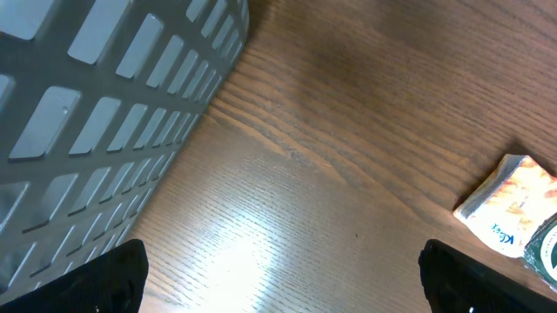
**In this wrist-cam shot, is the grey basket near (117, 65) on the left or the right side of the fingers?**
To bring the tool in line with the grey basket near (117, 65), nudge it left.

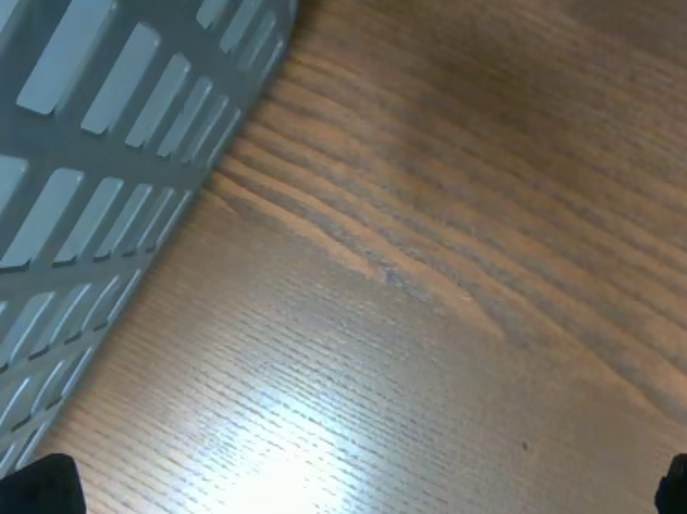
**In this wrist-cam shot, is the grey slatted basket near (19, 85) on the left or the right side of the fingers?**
To bring the tool in line with the grey slatted basket near (19, 85), nudge it left.

